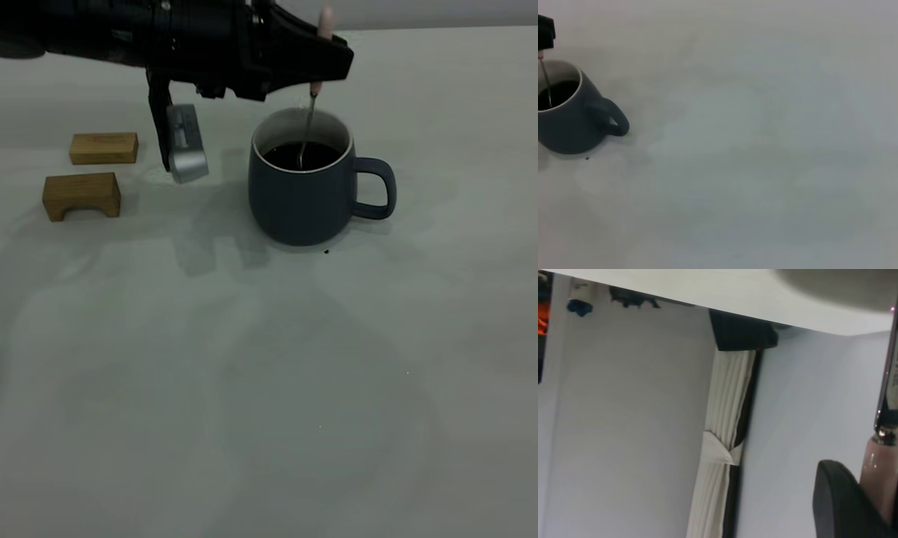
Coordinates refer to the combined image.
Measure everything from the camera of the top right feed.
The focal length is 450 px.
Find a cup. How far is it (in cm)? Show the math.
Position in the image: (561, 125)
Edge pixels: (538, 140), (593, 84)
Size in the image = sqrt((593 - 538)^2 + (140 - 84)^2) = 78 px
Physical size ≈ 9.3 cm
Distance from the camera = focal length * physical size / size in the image = 450 * 9.3 / 78 = 53.7 cm
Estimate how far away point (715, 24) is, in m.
0.660
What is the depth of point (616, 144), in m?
0.566
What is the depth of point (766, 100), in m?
0.589
